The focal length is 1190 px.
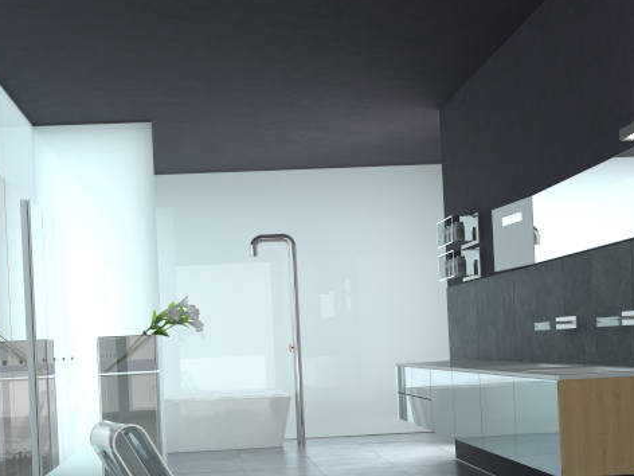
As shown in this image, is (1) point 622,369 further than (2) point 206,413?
No

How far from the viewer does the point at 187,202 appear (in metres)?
16.7

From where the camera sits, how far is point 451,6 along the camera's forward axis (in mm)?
9105

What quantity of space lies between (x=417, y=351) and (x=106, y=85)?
285 inches

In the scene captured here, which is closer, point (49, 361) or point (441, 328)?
point (49, 361)

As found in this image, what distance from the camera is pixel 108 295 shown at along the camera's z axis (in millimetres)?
12643

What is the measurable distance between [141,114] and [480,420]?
576 cm

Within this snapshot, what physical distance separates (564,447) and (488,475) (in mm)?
4866

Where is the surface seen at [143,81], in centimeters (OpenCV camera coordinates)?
(-159, -142, 1101)

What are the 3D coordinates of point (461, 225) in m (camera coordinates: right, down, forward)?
(1.37, -0.12, 11.42)

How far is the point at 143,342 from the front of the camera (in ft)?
38.9

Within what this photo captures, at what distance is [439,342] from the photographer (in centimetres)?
1680

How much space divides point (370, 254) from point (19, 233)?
852cm

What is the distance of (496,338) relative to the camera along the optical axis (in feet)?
35.4

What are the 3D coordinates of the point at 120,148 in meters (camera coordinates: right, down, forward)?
(-2.10, -0.95, 12.80)

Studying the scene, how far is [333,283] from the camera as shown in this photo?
54.9 ft

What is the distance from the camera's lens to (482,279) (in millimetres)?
11245

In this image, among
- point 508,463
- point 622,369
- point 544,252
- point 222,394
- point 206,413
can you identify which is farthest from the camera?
point 222,394

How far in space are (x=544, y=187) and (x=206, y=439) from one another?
24.3 ft

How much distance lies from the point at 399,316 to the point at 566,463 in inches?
408

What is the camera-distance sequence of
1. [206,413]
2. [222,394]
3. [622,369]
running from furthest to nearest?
1. [222,394]
2. [206,413]
3. [622,369]

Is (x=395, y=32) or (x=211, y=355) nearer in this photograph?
(x=395, y=32)

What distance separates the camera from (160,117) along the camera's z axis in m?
12.7
